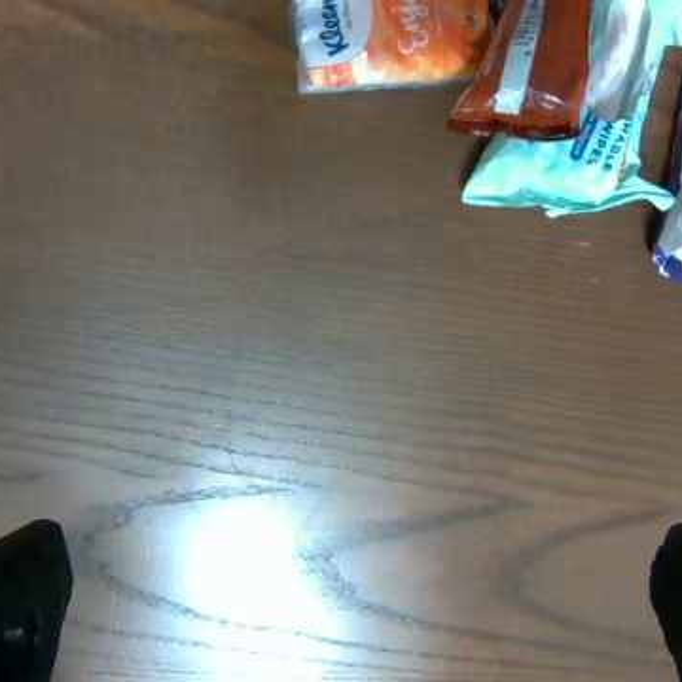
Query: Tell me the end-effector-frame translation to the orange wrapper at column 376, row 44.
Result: right: 0.7 cm; up: 7.1 cm; forward: 17.5 cm
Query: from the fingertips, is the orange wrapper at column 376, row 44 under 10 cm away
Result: nope
